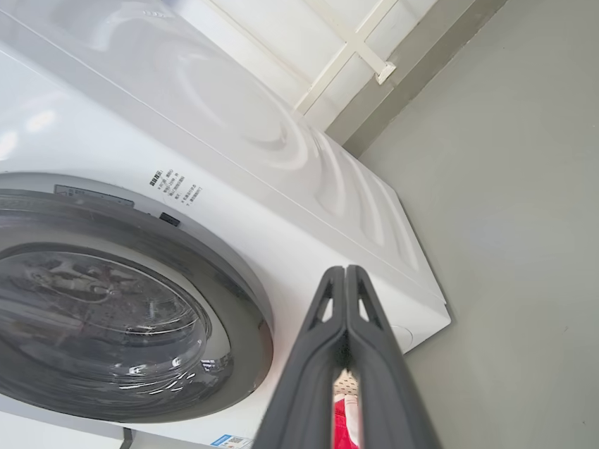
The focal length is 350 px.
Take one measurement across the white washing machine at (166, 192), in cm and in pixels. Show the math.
Physical span ≈ 81.2 cm
Edge pixels: (166, 8), (166, 435)
Span in the image = 435 - 8 = 427 px
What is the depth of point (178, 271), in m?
0.406
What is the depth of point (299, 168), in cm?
55.7
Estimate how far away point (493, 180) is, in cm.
68.9
